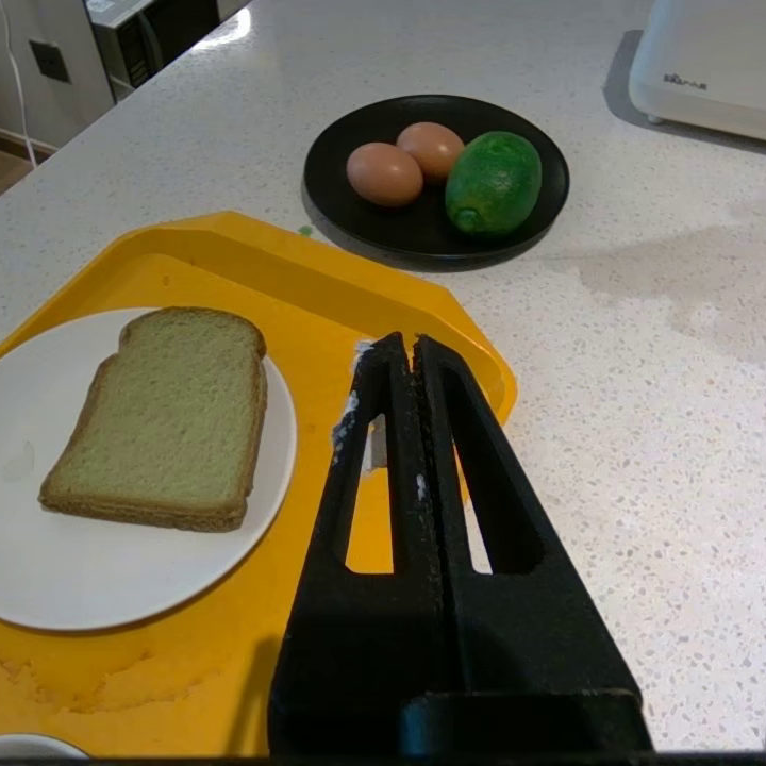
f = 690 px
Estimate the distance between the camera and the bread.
38.8 centimetres
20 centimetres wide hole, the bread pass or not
Yes
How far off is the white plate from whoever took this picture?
35.6 centimetres
